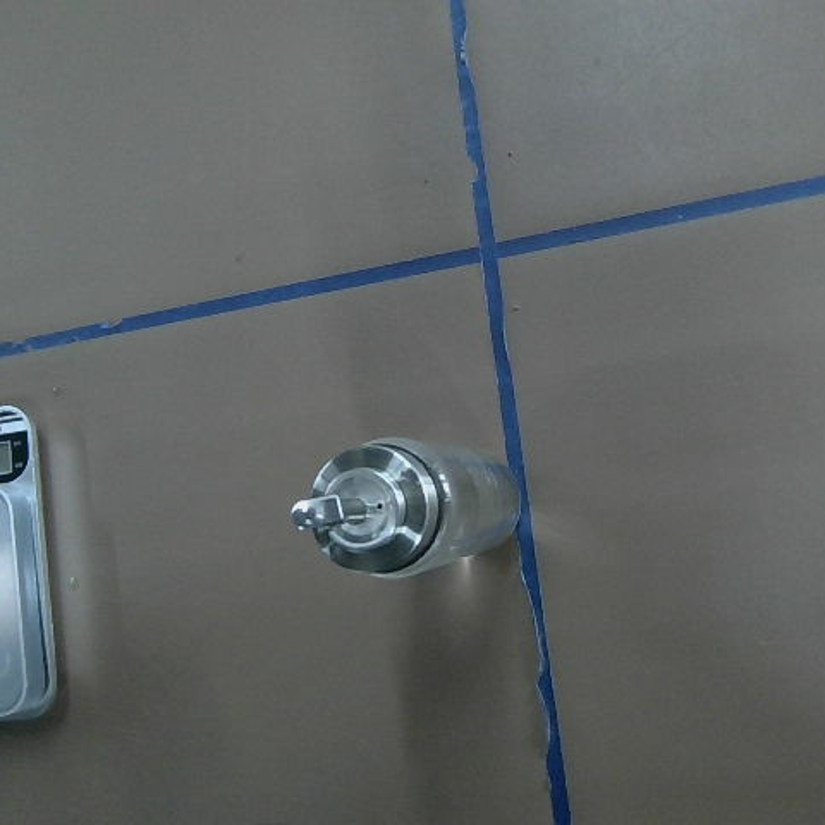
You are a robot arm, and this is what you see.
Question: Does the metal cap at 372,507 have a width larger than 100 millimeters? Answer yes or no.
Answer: No.

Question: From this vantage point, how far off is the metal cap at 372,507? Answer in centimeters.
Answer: 30.9

